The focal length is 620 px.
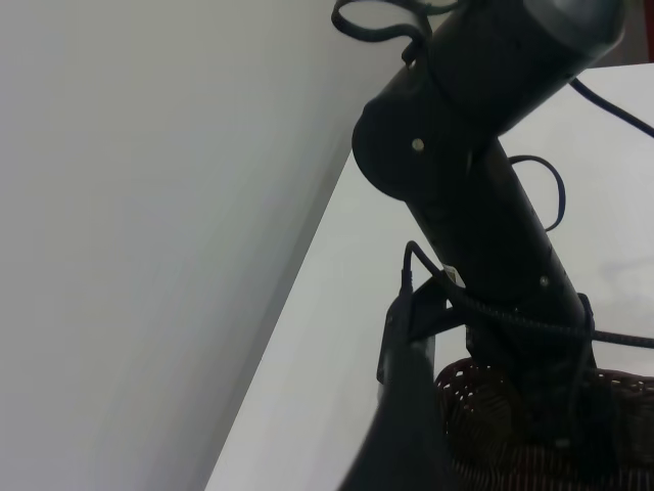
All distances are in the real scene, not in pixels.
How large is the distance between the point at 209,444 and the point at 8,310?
30.6 centimetres

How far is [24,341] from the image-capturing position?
20.21 inches

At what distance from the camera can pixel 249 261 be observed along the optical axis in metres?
0.755

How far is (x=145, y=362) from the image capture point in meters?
0.631

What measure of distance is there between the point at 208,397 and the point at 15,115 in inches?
14.43

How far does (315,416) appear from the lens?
63.9cm

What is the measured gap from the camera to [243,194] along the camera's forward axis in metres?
0.733

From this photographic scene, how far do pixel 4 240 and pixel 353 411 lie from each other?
34.6 cm

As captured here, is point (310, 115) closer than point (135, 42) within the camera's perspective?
No

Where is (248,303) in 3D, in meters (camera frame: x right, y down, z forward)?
(-0.103, 0.061, 0.759)

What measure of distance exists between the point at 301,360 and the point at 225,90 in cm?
30.8

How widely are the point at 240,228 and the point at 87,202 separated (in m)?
0.212

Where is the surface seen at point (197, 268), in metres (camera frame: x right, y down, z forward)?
(-0.148, 0.017, 0.681)

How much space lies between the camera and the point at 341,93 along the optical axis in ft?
2.910

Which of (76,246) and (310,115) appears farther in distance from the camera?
(310,115)

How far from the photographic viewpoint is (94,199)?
1.838ft

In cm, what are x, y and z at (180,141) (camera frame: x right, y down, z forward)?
(-15.6, -11.4, 64.0)

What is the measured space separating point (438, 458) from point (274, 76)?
718 mm

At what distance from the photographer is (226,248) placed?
0.717 meters

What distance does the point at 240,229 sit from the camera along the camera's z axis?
2.417 ft
